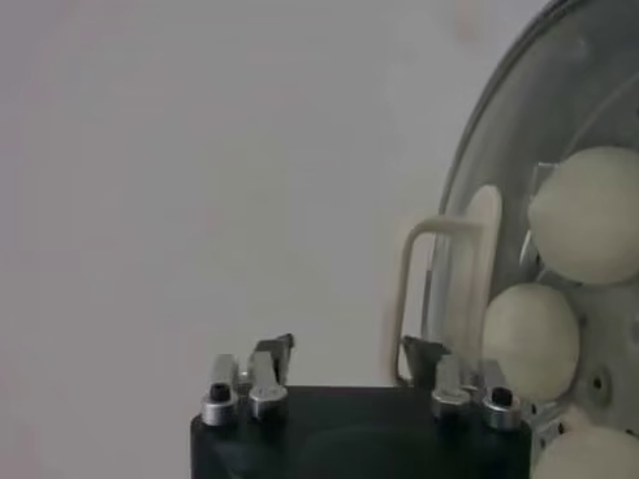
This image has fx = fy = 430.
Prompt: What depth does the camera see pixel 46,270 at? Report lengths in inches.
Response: That's 22 in.

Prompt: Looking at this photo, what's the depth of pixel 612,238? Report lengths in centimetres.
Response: 22 cm from the camera.

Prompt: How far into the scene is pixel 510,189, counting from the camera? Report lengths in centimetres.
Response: Pixel 510,189 sits about 30 cm away.

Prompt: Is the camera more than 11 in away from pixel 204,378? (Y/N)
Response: Y

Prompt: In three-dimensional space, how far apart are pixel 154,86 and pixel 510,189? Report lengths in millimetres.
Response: It comes to 472 mm.

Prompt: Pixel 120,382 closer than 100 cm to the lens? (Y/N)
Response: Y

